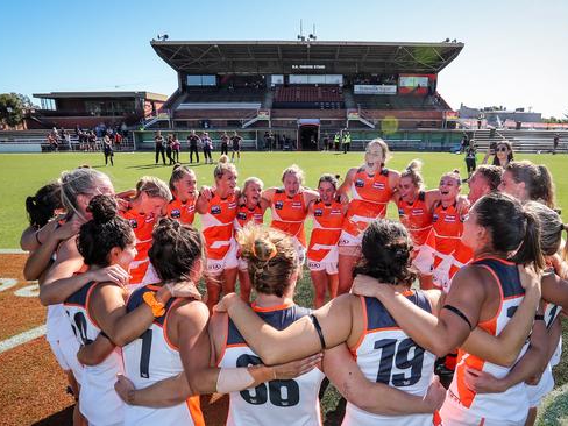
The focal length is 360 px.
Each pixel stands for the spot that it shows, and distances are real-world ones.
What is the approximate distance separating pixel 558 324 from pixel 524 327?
1061mm

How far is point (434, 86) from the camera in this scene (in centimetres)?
5149

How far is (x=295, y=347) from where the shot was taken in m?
1.76

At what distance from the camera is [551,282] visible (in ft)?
7.38

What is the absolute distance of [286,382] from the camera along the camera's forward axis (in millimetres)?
2054

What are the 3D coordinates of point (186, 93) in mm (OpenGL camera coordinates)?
(-13929, 17310, -53660)

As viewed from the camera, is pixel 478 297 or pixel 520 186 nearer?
pixel 478 297

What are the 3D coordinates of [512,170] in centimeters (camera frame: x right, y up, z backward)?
(230, 43, -350)

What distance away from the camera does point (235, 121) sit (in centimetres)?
4545

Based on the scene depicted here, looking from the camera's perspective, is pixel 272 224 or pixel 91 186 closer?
pixel 91 186

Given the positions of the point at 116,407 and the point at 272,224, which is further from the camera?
the point at 272,224

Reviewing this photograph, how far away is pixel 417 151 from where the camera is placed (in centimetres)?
3507

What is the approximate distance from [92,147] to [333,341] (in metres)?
40.2

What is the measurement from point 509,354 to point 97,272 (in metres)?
2.46

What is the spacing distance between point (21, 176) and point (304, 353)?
71.0ft

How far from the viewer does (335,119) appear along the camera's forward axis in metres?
44.0

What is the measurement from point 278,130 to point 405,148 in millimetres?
13537

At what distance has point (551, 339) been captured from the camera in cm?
254

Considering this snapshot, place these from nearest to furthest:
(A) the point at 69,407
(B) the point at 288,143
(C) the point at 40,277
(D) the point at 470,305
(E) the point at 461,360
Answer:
(D) the point at 470,305 → (E) the point at 461,360 → (C) the point at 40,277 → (A) the point at 69,407 → (B) the point at 288,143

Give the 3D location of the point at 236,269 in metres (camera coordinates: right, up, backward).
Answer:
(-0.68, -0.83, -5.41)

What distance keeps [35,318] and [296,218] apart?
391 centimetres

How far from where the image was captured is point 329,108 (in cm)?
4819

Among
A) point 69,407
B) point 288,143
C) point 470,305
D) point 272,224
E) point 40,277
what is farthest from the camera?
point 288,143
